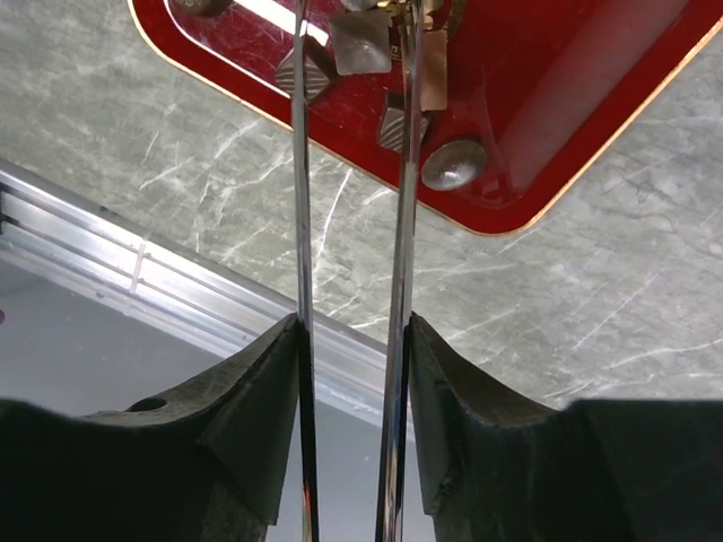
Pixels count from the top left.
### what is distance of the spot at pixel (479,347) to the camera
34.5 centimeters

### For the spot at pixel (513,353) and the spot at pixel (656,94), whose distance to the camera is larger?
The spot at pixel (513,353)

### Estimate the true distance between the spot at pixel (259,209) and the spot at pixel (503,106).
16.4 centimeters

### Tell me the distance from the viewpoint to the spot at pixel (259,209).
29.7 centimeters

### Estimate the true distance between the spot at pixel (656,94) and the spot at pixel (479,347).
20.7 centimeters

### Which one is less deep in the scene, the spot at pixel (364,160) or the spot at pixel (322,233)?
The spot at pixel (364,160)

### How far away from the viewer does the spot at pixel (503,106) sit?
23.4 centimeters

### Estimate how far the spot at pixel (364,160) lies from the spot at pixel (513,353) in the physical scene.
19.6 centimeters

